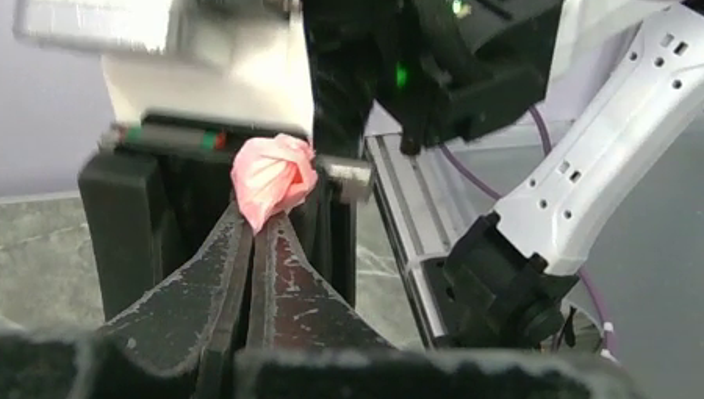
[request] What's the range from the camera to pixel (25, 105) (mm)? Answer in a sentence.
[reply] The estimated depth of pixel (25, 105) from the camera is 665mm.
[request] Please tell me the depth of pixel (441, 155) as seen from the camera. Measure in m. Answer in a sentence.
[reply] Pixel (441, 155) lies at roughly 0.797m from the camera.
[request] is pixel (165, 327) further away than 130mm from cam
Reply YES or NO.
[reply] NO
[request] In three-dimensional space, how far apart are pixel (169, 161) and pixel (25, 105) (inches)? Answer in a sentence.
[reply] The actual distance between pixel (169, 161) and pixel (25, 105) is close to 22.4in.
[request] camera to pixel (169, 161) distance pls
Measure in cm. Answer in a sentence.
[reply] The distance between the lens and pixel (169, 161) is 18.0cm.
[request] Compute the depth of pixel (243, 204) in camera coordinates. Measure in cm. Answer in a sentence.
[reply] From the viewpoint of this photo, pixel (243, 204) is 12.7cm away.
